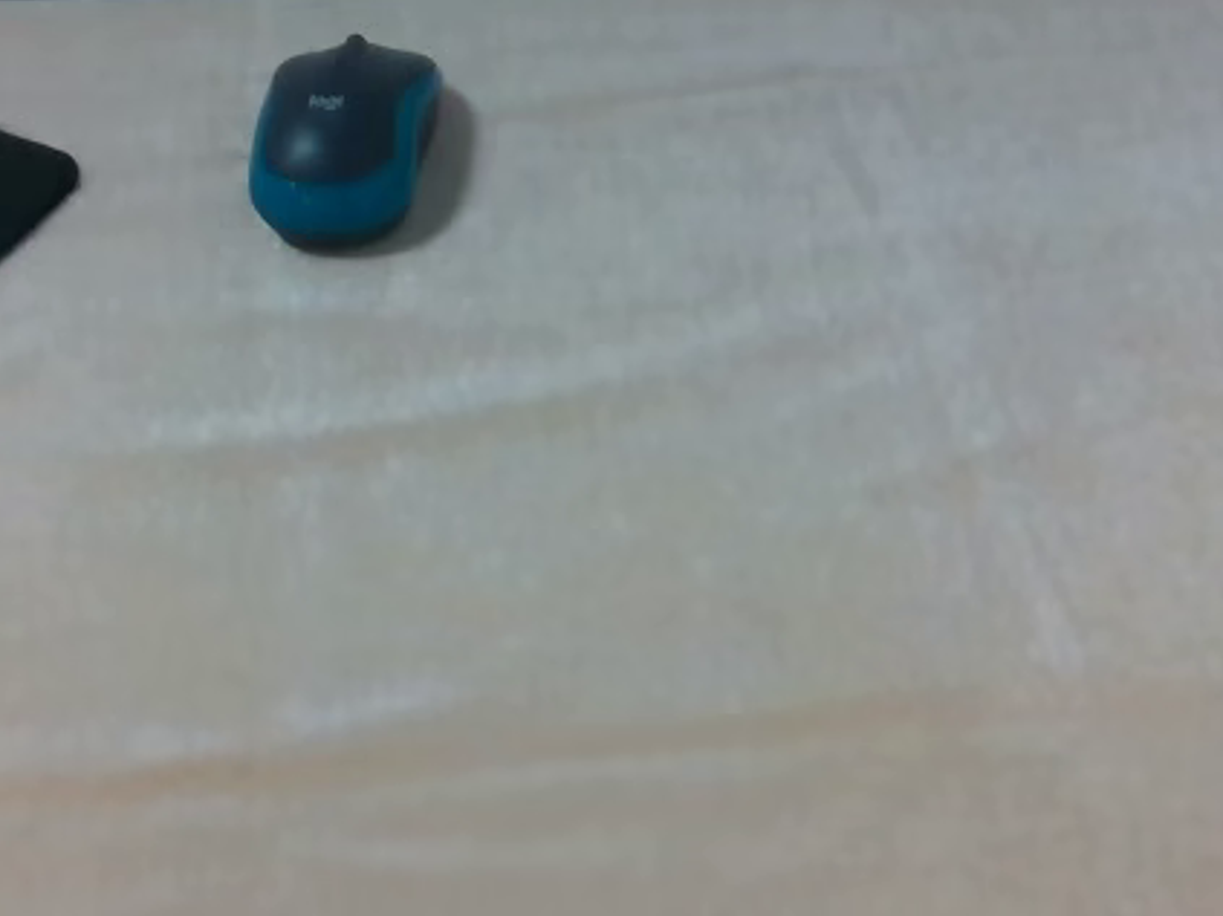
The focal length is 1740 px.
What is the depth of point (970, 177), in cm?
56.3
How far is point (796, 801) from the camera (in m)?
0.41
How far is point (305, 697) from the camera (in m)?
0.45
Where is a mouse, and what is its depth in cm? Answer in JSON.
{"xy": [354, 108], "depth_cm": 55.3}
